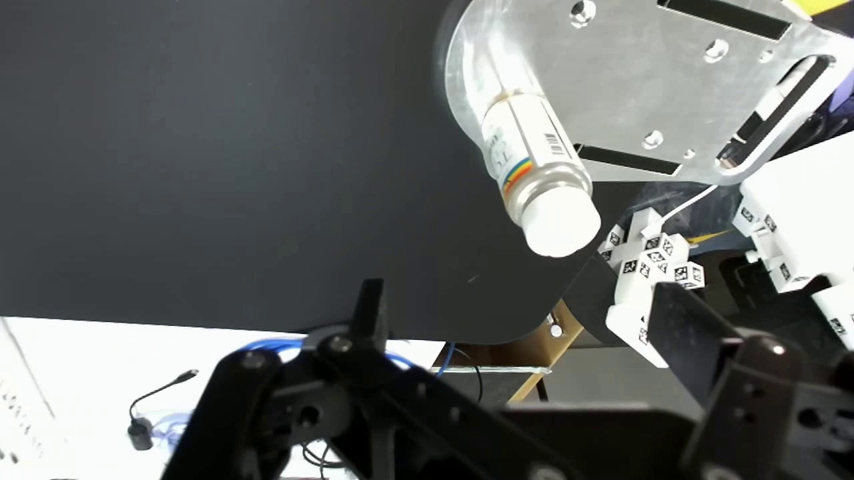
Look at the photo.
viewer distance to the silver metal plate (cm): 33
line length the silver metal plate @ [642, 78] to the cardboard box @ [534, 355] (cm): 93
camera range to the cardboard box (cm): 117
